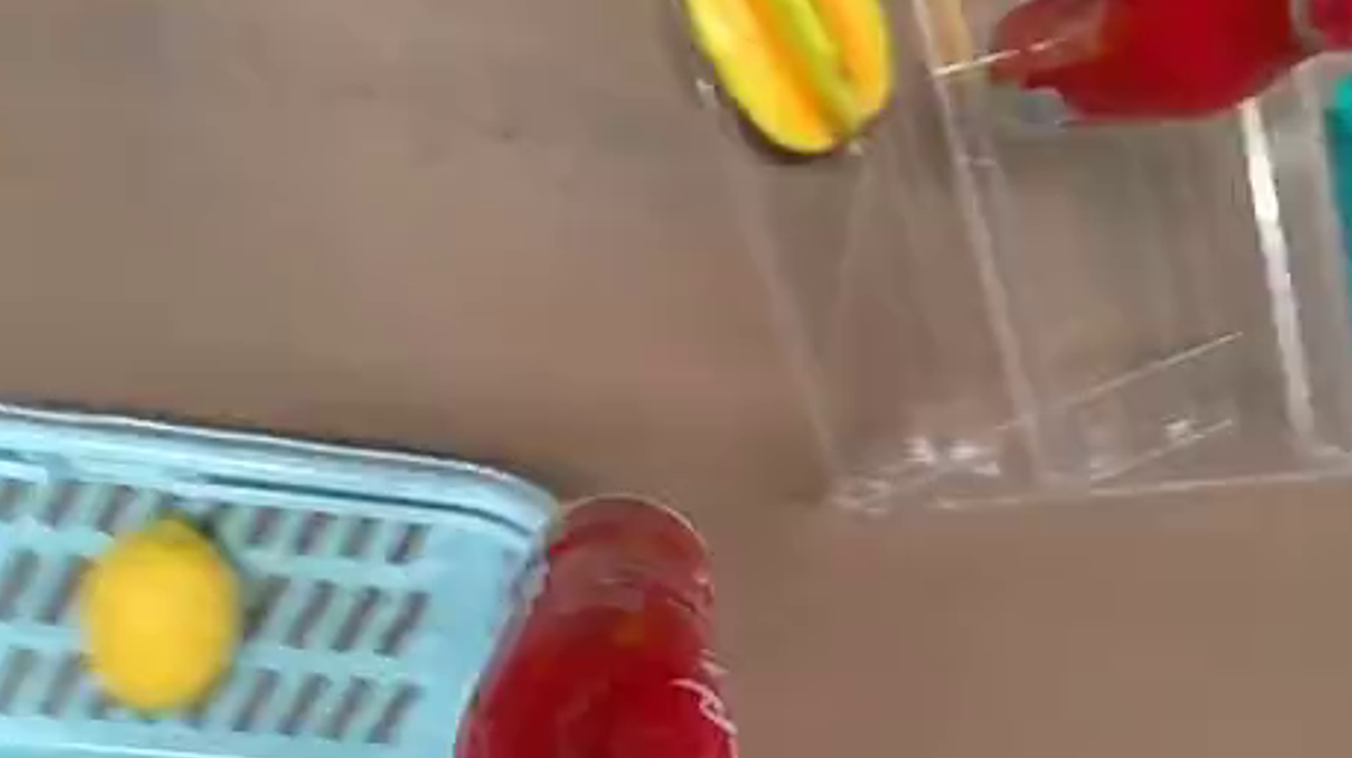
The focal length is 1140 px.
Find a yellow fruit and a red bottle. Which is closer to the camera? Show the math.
Yellow fruit: at (163, 589), depth ≈ 47.4 cm
Red bottle: at (1188, 30), depth ≈ 32.3 cm
Compare the depths: 32.3 < 47.4
Closer to the camera: red bottle
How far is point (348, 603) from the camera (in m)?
0.54
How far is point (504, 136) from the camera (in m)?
0.49
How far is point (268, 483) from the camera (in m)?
0.35
